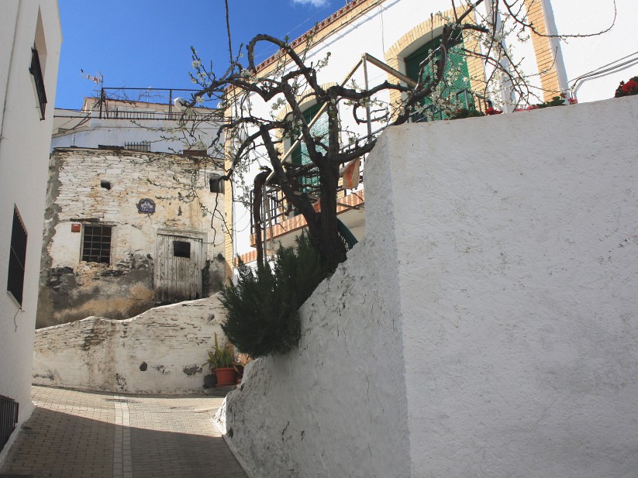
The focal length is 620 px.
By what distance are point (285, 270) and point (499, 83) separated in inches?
172

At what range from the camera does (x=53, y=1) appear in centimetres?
920

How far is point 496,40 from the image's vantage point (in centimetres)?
674

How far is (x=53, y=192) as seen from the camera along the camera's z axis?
620 inches

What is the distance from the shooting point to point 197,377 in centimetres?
1301

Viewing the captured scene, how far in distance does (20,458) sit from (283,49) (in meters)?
5.39

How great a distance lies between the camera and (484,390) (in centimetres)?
370

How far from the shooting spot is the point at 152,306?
51.5 feet

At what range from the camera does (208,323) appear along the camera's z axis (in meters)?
13.5

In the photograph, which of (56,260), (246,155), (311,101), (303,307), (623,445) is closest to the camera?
(623,445)

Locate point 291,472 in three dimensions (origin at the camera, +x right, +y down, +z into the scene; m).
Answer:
(-0.25, 2.14, 5.67)

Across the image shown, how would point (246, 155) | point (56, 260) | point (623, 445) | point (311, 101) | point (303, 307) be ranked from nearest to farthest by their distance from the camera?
point (623, 445) → point (303, 307) → point (246, 155) → point (311, 101) → point (56, 260)

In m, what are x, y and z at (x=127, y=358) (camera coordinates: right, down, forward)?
(-3.95, 2.46, 12.57)

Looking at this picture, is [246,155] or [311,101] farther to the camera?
[311,101]

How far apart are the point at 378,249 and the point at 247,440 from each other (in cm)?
395

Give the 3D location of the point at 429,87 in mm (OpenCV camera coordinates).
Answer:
(1142, -1572, 6456)

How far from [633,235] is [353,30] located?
8.14m

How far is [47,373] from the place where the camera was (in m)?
11.8

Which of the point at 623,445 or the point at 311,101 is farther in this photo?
the point at 311,101

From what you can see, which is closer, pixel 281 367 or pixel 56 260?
pixel 281 367

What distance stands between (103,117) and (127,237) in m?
8.02

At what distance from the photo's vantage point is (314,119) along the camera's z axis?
7358mm

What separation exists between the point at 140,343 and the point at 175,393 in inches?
49.7
